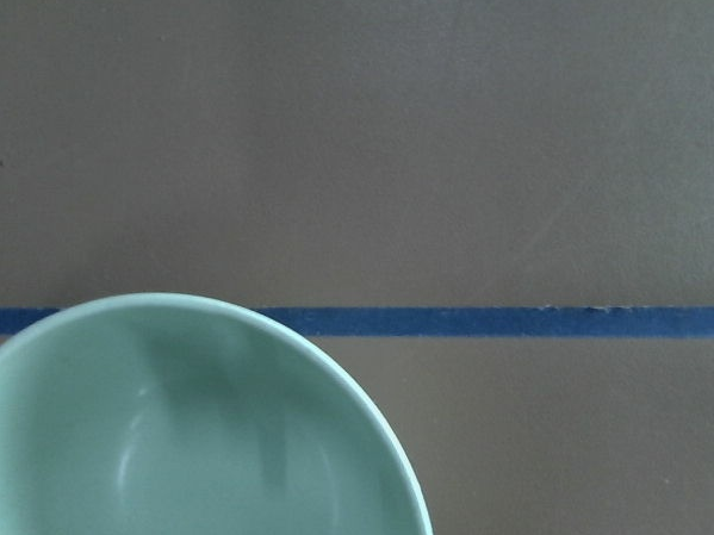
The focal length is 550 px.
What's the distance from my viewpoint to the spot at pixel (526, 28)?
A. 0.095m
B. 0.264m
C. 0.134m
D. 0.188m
D.
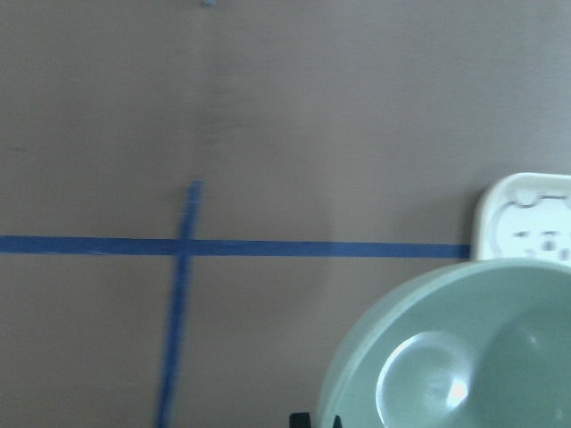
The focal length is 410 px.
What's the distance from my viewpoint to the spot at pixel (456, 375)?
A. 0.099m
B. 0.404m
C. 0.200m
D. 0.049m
C.
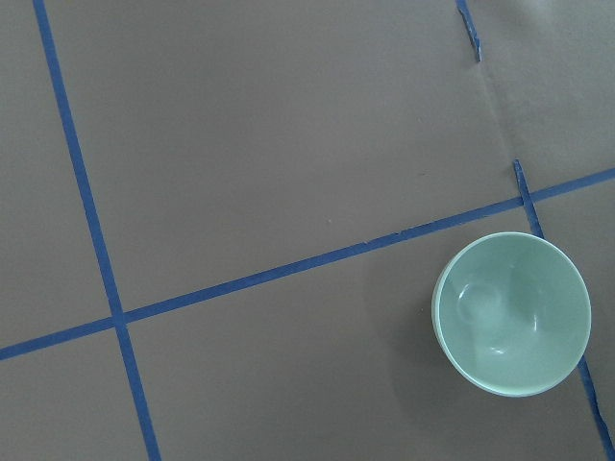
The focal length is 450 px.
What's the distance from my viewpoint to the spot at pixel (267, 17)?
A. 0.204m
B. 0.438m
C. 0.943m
B.
